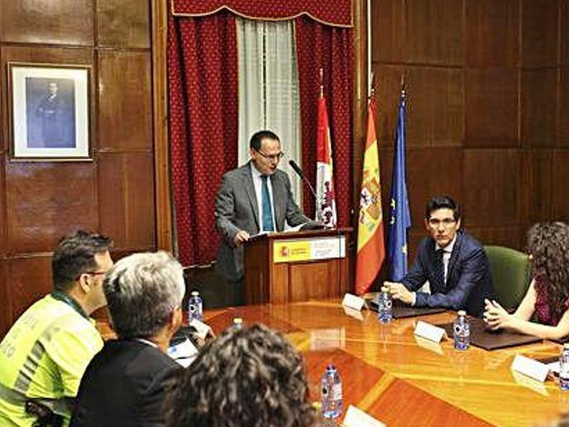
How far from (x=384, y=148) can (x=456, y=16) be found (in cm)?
115

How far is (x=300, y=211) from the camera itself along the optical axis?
473 centimetres

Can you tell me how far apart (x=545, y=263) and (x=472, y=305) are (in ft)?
2.28

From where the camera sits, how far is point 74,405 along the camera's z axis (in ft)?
6.58

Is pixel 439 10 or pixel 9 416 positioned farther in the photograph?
pixel 439 10

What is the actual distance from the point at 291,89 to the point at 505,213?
205 centimetres

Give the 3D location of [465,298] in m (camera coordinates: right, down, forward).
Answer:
(0.85, 0.40, 3.63)

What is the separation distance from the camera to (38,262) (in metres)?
4.70

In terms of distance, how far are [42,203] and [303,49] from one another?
2.02m

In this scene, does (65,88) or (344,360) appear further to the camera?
(65,88)

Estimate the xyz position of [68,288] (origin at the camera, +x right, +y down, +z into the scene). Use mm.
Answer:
(-693, 241, 2498)

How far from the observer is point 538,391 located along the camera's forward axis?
2.34 metres

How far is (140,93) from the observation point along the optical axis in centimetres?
489

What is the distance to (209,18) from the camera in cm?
501

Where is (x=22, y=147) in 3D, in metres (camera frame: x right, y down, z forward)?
(-1.55, -0.39, 4.60)

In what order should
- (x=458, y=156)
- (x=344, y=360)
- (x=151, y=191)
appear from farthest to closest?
(x=458, y=156) > (x=151, y=191) > (x=344, y=360)

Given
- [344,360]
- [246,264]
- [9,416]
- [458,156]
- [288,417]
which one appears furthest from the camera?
[458,156]

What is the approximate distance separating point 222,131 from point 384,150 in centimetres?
125

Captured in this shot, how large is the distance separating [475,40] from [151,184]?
272 centimetres

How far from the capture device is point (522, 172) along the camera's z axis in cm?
612

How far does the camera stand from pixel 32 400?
2.25 meters

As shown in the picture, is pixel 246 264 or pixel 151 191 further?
pixel 151 191

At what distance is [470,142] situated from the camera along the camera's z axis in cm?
595
